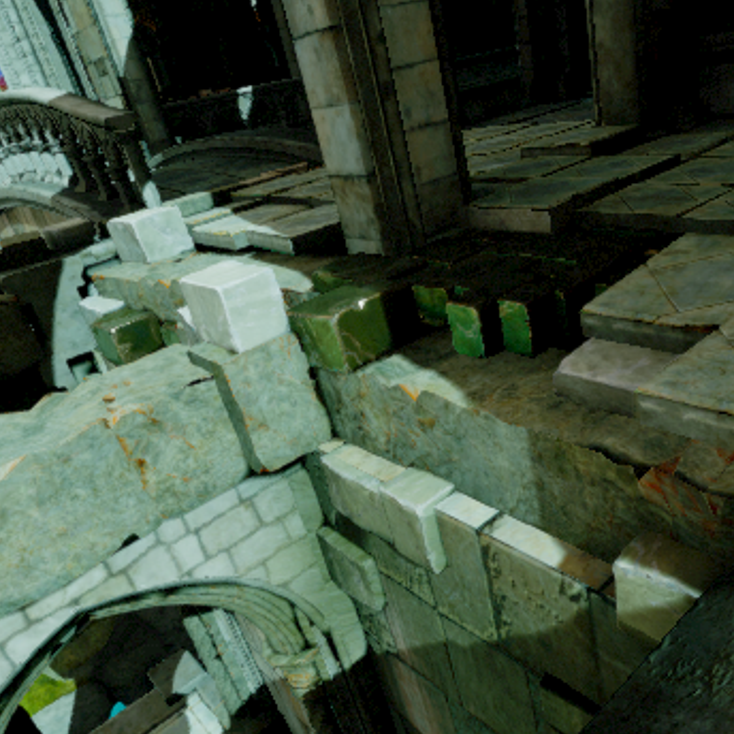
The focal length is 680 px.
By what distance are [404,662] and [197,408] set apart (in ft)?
8.14

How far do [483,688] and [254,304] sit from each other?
275 centimetres

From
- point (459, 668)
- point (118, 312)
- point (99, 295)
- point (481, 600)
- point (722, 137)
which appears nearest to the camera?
point (481, 600)

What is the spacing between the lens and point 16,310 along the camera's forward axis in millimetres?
7468

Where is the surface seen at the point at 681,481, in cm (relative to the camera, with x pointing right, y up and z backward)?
(116, -42, -236)

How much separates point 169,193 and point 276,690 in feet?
24.1

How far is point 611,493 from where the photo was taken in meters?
2.69

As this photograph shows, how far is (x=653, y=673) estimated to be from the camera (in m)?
1.93

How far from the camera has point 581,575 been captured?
2864mm

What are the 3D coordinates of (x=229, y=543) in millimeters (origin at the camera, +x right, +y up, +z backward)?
(-881, -1174, -4601)

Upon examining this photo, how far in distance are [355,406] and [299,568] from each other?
1500 mm

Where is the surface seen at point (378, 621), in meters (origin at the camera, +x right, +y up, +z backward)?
(0.10, -1.94, -5.09)

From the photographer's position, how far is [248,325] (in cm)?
417

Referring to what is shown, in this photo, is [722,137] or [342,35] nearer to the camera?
[342,35]

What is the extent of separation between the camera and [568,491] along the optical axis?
291 centimetres

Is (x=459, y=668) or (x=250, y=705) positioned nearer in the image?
(x=459, y=668)

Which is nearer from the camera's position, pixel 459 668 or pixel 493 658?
pixel 493 658

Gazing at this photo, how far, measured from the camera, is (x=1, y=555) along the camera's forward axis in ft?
12.4

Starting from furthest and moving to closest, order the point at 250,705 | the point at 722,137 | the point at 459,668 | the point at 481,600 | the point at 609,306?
the point at 250,705 > the point at 722,137 > the point at 459,668 > the point at 481,600 > the point at 609,306

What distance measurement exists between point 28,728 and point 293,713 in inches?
124

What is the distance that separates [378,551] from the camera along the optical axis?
4.50m

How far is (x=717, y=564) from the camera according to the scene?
232 centimetres

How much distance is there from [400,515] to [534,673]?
44.4 inches
